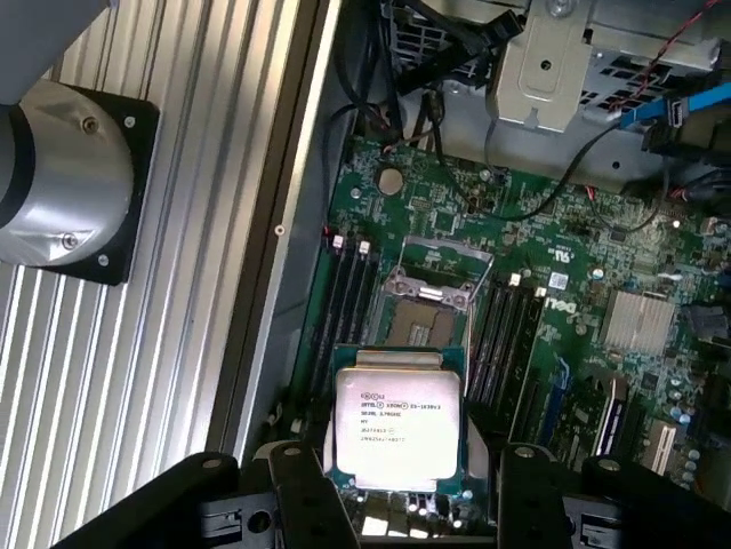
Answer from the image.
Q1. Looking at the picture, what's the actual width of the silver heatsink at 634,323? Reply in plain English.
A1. I'd put it at 4.6 cm.

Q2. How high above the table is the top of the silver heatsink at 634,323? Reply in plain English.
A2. It reaches 2.7 cm.

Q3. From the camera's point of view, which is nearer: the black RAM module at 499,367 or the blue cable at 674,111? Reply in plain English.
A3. The blue cable, it seems.

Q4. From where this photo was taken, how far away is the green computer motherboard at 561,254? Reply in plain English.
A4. Somewhere near 34.8 cm.

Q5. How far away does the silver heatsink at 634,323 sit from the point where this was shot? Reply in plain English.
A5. It's roughly 33.6 cm from the lens.

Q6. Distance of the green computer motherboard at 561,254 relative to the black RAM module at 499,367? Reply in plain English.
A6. Looks like 10.0 cm.

